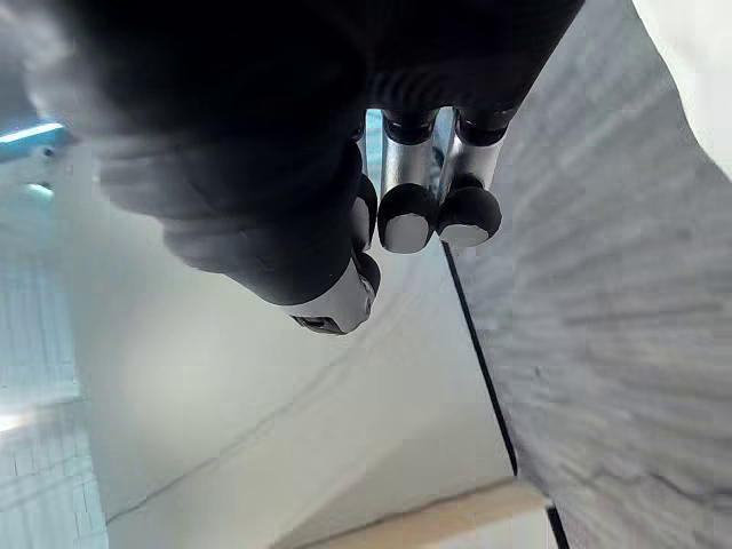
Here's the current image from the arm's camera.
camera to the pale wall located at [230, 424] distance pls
5.8 feet
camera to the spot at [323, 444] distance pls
5.9 feet
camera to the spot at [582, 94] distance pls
3.2 feet
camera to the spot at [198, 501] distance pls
5.6 feet
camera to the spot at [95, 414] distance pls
5.7 feet
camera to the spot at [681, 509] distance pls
2.9 feet
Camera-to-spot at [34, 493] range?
4.9 feet
